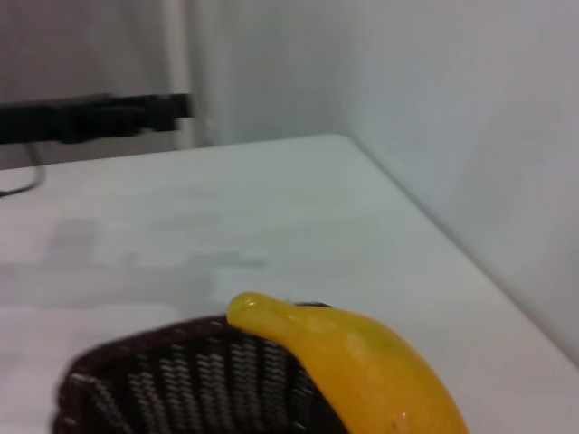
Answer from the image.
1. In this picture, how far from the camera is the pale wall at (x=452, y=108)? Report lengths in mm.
637 millimeters
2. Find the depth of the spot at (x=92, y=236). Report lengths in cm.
61.4 centimeters
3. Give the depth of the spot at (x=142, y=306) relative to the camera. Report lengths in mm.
534 millimeters
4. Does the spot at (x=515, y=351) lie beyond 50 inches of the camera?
no
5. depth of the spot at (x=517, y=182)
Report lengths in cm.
55.7 centimeters
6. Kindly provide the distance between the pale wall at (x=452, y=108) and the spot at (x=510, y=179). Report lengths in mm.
119 millimeters
